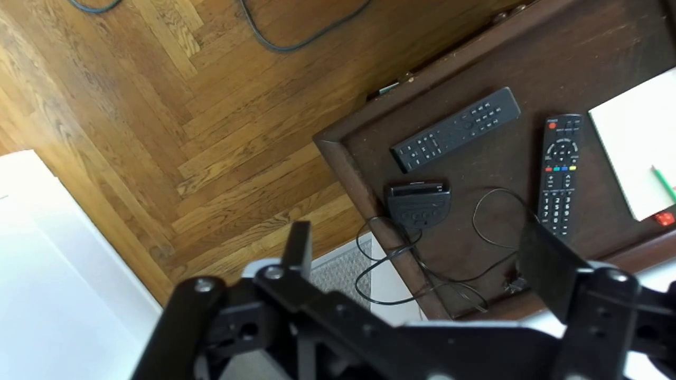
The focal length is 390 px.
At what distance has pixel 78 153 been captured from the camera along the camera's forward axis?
1.369 metres

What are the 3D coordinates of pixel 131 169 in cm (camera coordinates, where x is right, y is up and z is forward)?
(-73.8, 7.8, 137.2)

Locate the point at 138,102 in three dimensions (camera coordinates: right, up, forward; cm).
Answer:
(-66.8, 29.7, 128.4)

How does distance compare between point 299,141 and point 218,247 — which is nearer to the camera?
point 299,141

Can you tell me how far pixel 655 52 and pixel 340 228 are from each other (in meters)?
1.021

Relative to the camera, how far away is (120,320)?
1.383m

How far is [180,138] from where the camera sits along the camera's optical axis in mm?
1313

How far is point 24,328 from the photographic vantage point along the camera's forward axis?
3.596 ft

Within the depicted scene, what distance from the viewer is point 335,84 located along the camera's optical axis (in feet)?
3.947

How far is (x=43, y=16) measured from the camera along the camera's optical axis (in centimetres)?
121.4

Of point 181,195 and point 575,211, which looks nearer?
point 575,211

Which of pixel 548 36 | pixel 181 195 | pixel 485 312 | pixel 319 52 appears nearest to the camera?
pixel 548 36

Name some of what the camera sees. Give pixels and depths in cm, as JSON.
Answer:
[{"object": "plainer remote", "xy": [454, 130], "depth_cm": 53.9}, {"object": "black appliance", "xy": [420, 205], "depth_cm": 56.4}]

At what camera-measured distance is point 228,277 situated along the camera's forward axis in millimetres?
1497

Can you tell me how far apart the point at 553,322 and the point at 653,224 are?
0.208 m

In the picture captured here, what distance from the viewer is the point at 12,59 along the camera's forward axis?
127.1 cm

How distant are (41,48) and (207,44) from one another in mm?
556

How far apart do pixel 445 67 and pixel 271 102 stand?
2.675ft
